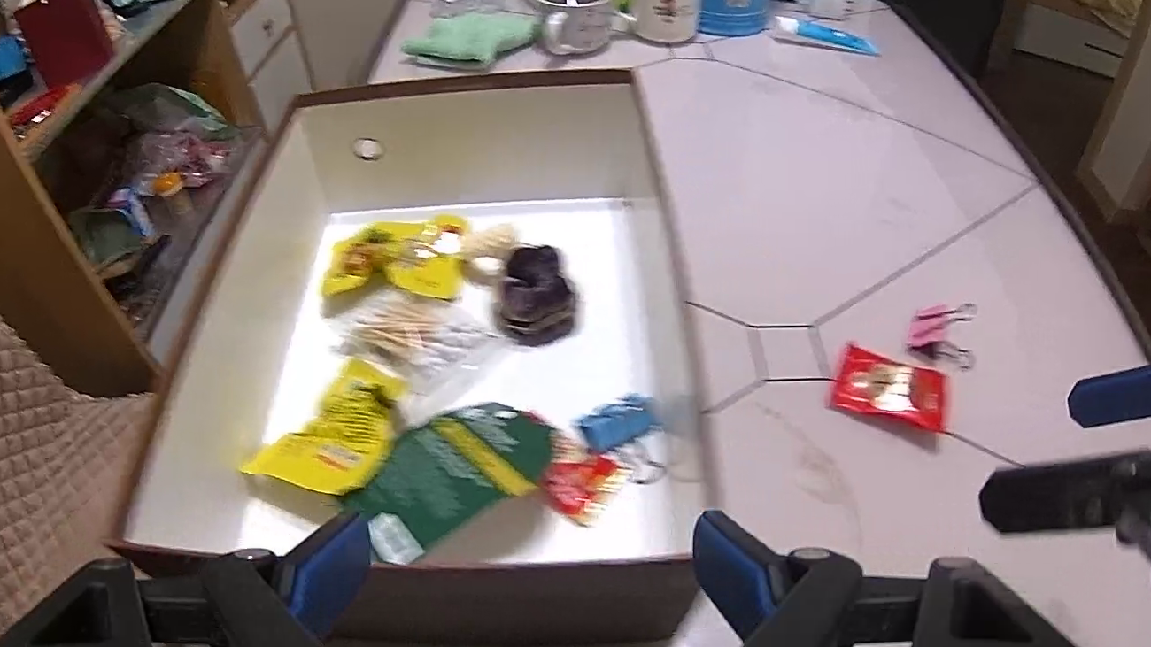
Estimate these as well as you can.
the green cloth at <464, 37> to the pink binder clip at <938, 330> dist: 56.0 centimeters
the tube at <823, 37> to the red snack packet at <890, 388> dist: 52.4 centimeters
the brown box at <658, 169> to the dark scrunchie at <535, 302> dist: 11.4 centimeters
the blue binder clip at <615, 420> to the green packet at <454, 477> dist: 10.0 centimeters
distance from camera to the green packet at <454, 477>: 32.1 centimeters
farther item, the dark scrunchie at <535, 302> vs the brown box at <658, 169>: the dark scrunchie
